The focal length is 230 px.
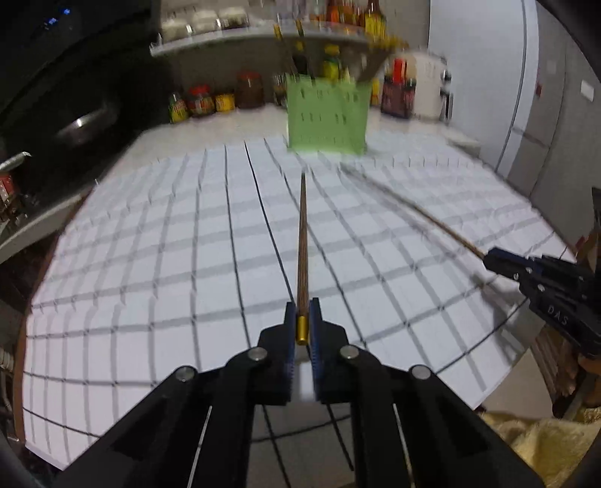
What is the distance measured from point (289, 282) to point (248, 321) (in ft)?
0.15

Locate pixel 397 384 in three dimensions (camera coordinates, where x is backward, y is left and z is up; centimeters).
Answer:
(-6.5, -3.3, -4.5)

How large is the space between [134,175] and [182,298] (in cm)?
35.3

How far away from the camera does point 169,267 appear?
7.80 inches

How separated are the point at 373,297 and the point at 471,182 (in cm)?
36.1

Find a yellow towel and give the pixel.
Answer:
(533,447)

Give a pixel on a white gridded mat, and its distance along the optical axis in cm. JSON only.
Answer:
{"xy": [169, 263], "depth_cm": 20.1}

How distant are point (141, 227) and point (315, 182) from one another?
9.33 inches

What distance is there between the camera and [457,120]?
2.190 feet

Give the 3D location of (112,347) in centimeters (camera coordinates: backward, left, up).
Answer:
(-13.4, 15.8, -8.0)

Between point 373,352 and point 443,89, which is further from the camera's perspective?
point 443,89

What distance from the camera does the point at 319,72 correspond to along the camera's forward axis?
65.3 centimetres

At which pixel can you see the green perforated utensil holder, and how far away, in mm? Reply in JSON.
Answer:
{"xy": [325, 115], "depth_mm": 333}

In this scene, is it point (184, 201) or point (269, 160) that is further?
point (269, 160)

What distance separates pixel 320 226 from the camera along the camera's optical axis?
0.790 feet

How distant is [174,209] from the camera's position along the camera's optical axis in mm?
262

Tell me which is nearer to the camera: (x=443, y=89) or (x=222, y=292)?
(x=222, y=292)

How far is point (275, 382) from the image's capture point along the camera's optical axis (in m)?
0.07

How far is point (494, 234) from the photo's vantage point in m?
0.24

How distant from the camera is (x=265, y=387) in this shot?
0.07m
